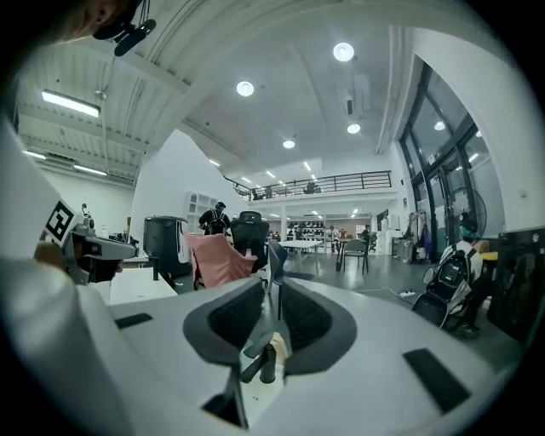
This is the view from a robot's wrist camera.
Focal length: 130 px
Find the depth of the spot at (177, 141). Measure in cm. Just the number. 275.2
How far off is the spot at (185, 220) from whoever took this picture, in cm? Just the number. 208.6
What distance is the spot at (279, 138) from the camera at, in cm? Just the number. 573.0
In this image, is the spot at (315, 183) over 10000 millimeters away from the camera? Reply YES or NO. NO
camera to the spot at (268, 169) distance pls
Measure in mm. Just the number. 7698
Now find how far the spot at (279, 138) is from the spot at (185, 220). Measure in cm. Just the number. 568.3
